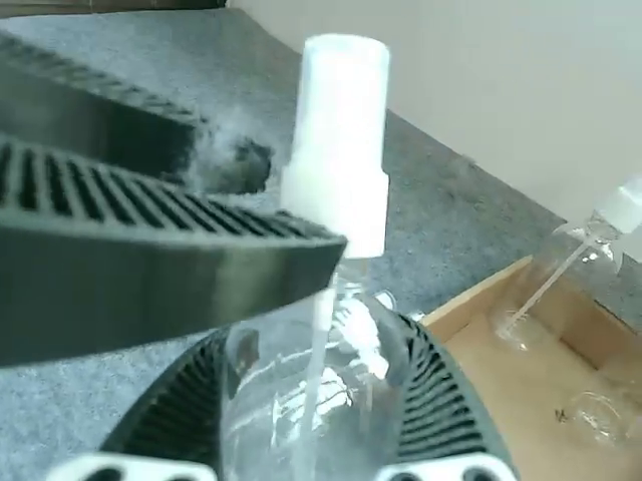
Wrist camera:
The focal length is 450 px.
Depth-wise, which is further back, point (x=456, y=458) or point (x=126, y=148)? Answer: Point (x=126, y=148) is farther.
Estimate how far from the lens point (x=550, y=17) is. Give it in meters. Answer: Around 0.393 m.
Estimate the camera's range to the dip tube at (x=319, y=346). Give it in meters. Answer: About 0.094 m from the camera.
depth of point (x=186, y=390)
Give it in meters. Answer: Looks like 0.090 m.
